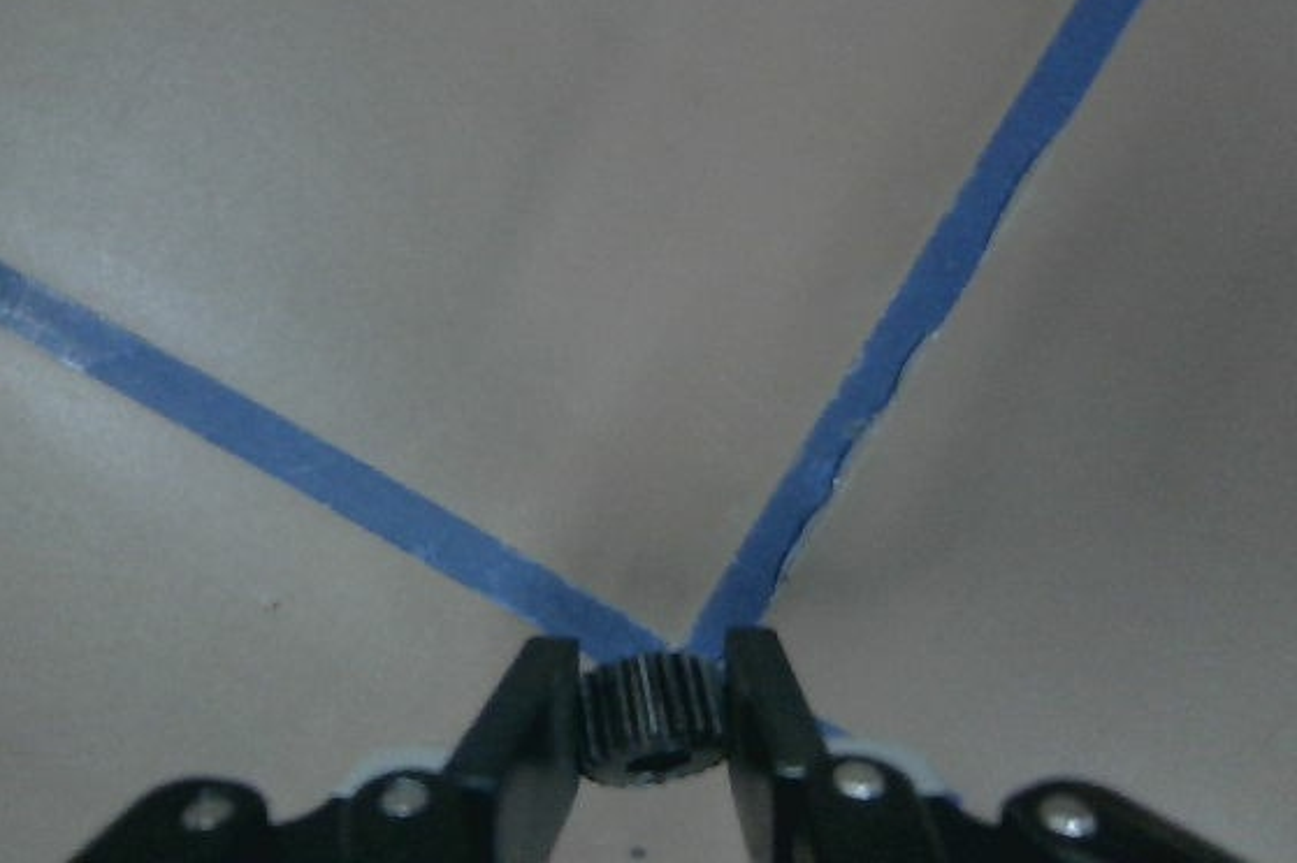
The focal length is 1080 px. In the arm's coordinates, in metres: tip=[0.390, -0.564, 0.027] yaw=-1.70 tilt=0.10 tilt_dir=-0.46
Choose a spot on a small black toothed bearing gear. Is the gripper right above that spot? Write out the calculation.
Small black toothed bearing gear: pixel (650, 706)
Spot straight below the gripper: (621, 630)
Gap right in the image: about 0.000 m
Gap up in the image: about 0.007 m (measured in the arm's xy plane; from this camera angle, the point appears below the landing spot)
Image right, in the arm's axes = (cos(yaw), sin(yaw)) = (cos(-1.70), sin(-1.70)) = (-0.129, -0.992)
Image up, in the arm's axes = (-sin(yaw), cos(yaw)) = (0.992, -0.129)
Move = gap right * image right + gap up * image up = 0.000 * (-0.129, -0.992) + 0.007 * (0.992, -0.129) = (0.007, -0.001) m
New position = tip + move = (0.390, -0.564) + (0.007, -0.001) = (0.397, -0.565) m
Length of the move = sqrt(0.007^2 + (-0.001)^2) = 0.007 m
Lined up (within 0.02 m)? 0.007 < 0.02, so yes
